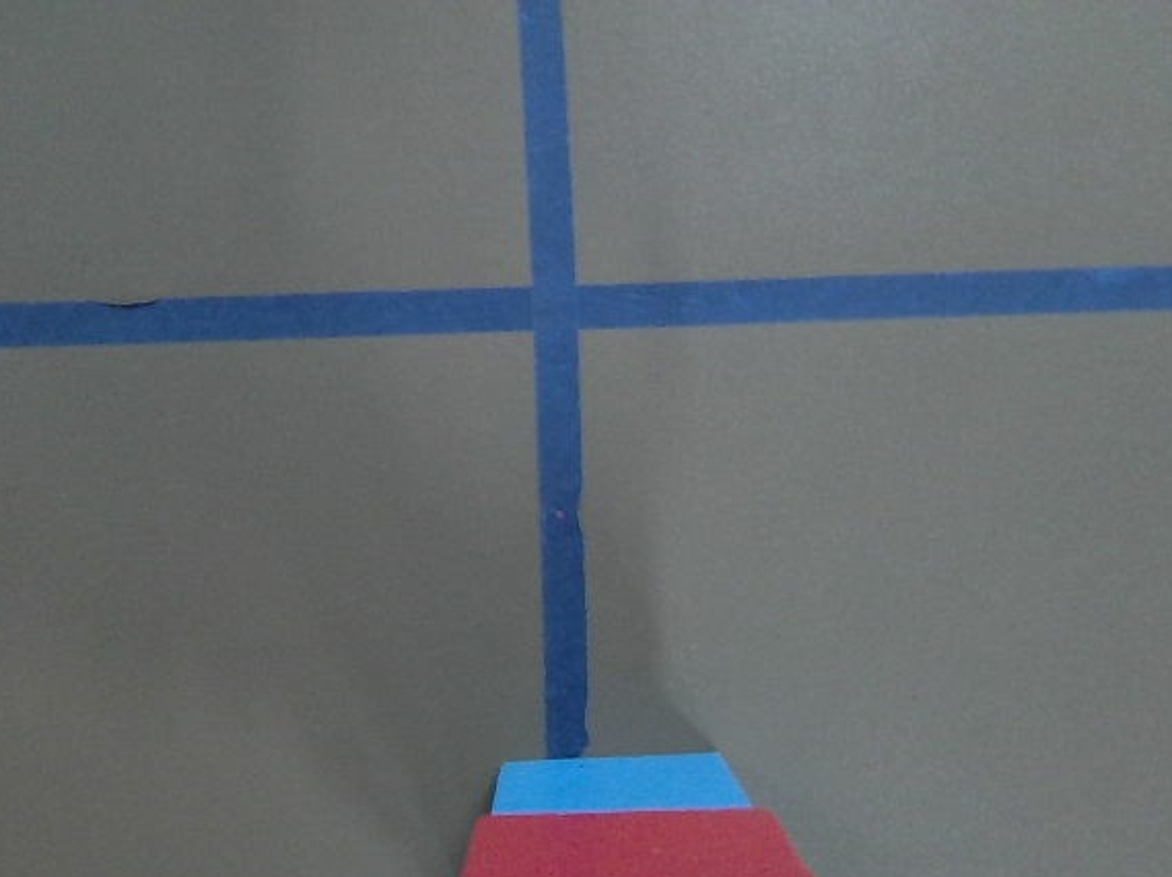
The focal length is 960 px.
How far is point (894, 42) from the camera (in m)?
0.217
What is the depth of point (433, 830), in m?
0.218
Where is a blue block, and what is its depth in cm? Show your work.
Location: (633, 783)
Edge pixels: (496, 787), (737, 780)
Apparent span = √((737 - 496)² + (787 - 780)²) = 241 px
Physical span ≈ 5.0 cm
Distance from the camera = focal length × physical span / apparent span = 960 × 5.0 / 241 = 19.9 cm
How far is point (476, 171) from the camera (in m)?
0.216
